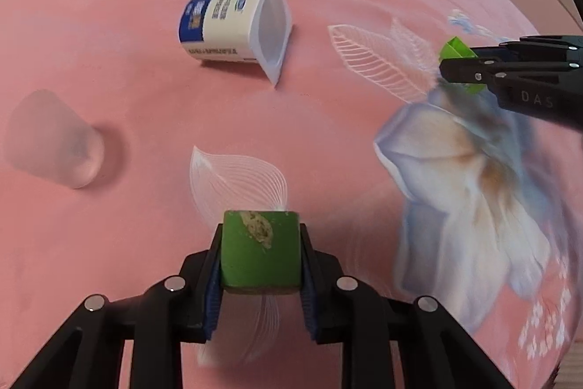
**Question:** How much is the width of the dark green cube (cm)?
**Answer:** About 2.9cm

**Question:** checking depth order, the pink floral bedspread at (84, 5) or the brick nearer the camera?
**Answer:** The brick

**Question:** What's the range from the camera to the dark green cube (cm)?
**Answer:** About 9.4cm

